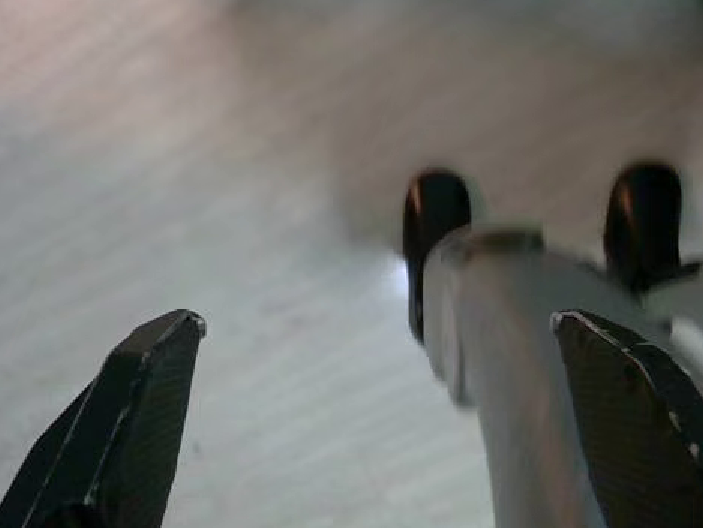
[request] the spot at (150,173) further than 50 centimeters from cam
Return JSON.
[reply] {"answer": true}
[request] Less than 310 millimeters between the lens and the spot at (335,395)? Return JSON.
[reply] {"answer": false}
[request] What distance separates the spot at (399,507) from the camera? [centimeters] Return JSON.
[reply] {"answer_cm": 69}
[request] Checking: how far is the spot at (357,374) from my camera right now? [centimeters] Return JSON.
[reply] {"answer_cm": 66}
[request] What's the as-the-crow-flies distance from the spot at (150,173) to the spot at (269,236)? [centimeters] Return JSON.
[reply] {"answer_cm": 14}
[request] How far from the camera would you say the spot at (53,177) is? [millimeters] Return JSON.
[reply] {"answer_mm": 657}
